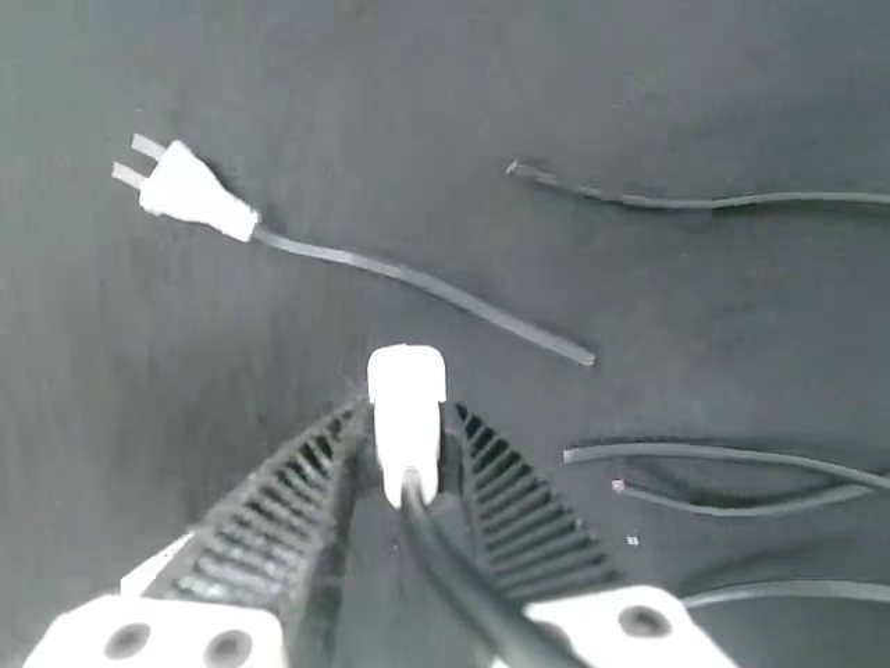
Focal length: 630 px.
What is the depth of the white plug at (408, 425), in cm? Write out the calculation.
Real size ≈ 1.3 cm
Opposite edges: (374, 425), (440, 425)
Size in pixels = 440 - 374 = 66 px
Distance from the camera = focal length · real size / size in pixels = 630 · 1.3 / 66 = 12.4 cm
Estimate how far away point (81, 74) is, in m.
0.239
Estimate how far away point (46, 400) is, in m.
0.235
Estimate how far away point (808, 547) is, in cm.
20.5
